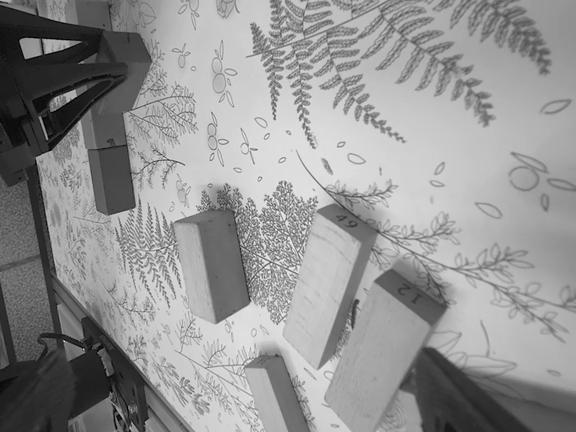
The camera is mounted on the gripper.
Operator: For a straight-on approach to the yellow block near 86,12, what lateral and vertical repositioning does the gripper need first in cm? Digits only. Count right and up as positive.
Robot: (-13.2, 6.4)
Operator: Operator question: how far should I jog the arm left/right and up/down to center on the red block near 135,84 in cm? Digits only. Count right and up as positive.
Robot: (-8.6, 1.7)
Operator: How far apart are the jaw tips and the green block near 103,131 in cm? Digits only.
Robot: 26.8
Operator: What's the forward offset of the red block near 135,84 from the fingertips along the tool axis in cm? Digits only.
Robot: 22.1
